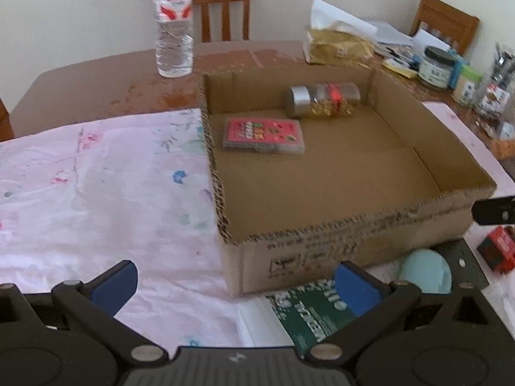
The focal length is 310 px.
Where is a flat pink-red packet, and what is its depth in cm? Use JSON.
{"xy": [262, 135], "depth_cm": 32.5}
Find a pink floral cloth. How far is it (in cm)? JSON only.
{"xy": [76, 195], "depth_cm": 29.1}
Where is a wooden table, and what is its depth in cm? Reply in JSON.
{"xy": [97, 88], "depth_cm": 47.2}
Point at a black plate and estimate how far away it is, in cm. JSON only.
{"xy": [460, 264], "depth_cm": 22.4}
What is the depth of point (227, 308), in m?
0.217
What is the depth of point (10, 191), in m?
0.294
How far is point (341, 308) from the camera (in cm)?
16.6
